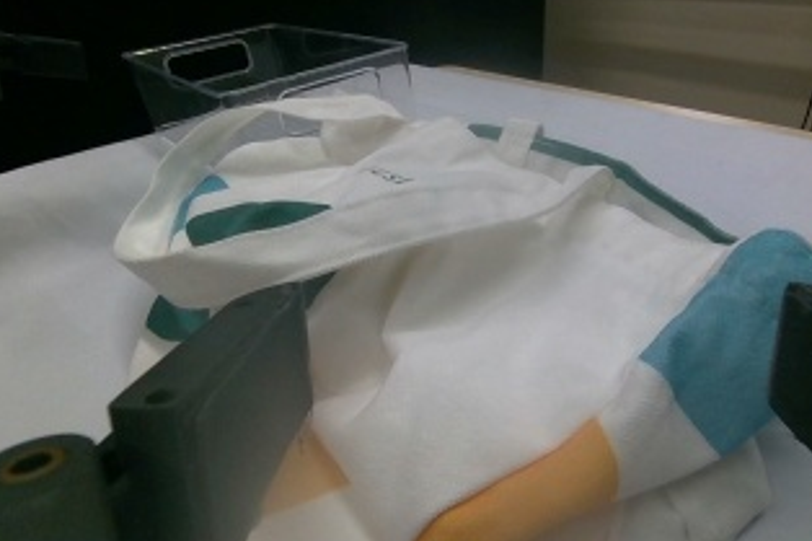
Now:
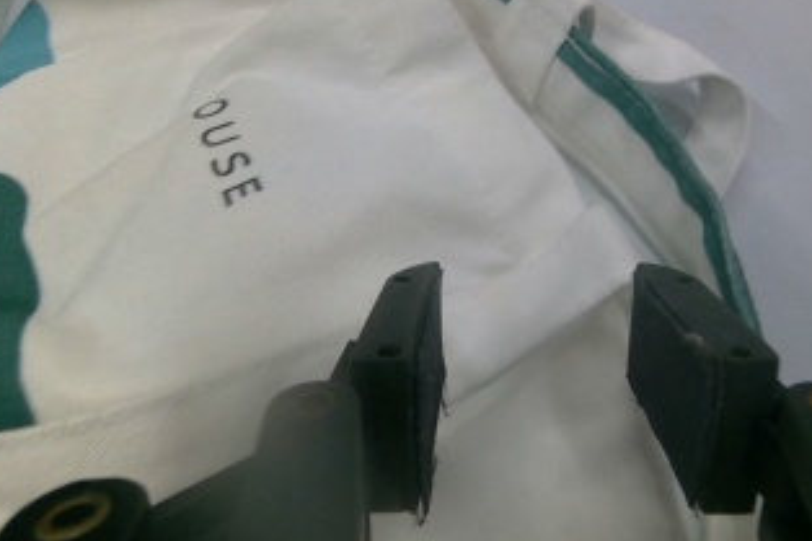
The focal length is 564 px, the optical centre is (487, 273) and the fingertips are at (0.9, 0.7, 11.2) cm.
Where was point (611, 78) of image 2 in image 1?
[563, 147]
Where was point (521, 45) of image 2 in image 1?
[510, 150]
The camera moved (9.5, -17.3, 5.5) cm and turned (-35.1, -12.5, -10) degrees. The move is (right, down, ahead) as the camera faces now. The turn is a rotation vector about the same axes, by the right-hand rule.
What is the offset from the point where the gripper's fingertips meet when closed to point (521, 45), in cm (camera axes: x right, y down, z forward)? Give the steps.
In image 1: (510, 150)
Lens distortion: small
With the camera's turn undone = (510, 150) rotated by (35.1, 12.5, 10) degrees = (754, -336)
Shift in y = -336 - 45 = -381 px
Pixels from centre = -336 - 273 = -609 px
Depth = (focal length * move down - pixels from centre * move ahead) / shift = (564 * (-17.3) - (-609) * 5.5) / (-381) = (-9757.2 - (-3349.5)) / (-381) = -6407.7 / (-381) = 16.8 cm
Right of the camera = (x - centre x) * depth / focal length = (521 - 487) * 16.8 / 564 = 1.0 cm
Down from the camera = (y - centre y) * depth / focal length = (45 - 273) * 16.8 / 564 = -6.8 cm
From the fingertips = (right, down, depth) - fingertips = (1.0, -6.8, 16.8) - (0.9, 0.7, 11.2) = (0.1, -7.5, 5.6) cm
Between the fingers? no
